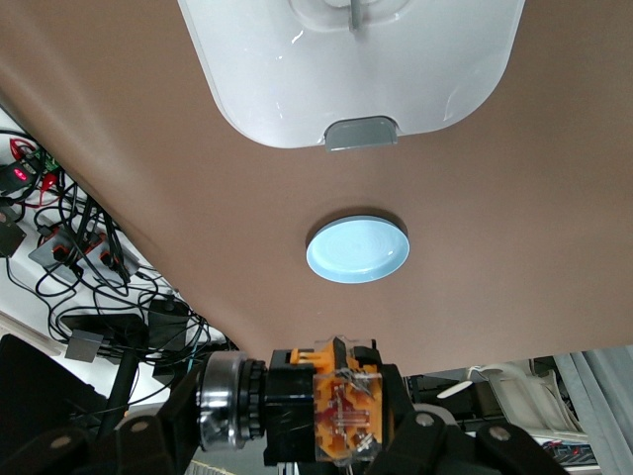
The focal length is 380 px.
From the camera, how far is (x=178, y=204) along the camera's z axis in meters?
0.611

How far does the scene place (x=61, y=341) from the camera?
950mm

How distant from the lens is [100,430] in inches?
32.74

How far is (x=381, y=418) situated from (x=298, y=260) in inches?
24.19

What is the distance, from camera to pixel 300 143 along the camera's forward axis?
348mm

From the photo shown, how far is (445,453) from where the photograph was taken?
3.97 inches

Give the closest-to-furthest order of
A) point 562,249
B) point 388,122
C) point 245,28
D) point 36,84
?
1. point 245,28
2. point 388,122
3. point 36,84
4. point 562,249

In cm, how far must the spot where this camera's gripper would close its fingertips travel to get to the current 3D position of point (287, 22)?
23.8

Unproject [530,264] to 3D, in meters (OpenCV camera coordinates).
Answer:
(0.439, 0.053, 0.788)

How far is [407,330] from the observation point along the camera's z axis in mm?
991

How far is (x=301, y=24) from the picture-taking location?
10.66 inches

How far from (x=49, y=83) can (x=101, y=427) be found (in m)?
0.724

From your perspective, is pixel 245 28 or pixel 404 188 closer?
pixel 245 28

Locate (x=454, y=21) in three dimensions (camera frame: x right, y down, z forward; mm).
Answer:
(99, -158, 276)

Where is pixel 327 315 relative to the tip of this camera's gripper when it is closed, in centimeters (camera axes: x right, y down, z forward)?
(3.3, 12.1, 74.8)

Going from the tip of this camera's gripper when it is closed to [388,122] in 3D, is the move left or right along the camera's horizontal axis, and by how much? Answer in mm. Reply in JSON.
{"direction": "right", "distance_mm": 71}

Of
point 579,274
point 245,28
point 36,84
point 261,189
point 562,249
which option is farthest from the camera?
point 579,274

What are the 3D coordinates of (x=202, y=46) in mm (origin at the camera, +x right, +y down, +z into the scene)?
(-87, -144, 284)

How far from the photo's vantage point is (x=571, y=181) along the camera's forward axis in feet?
2.006

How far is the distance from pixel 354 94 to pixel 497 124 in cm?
30.5

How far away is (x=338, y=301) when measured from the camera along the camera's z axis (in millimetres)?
862

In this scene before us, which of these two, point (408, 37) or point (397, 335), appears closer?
point (408, 37)

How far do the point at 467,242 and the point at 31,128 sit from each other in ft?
2.345

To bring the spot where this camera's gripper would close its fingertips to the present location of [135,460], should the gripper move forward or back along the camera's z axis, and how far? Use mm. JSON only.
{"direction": "back", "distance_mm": 72}

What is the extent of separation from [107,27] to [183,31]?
80 millimetres

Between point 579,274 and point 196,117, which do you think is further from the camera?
point 579,274

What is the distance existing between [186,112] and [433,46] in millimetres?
327
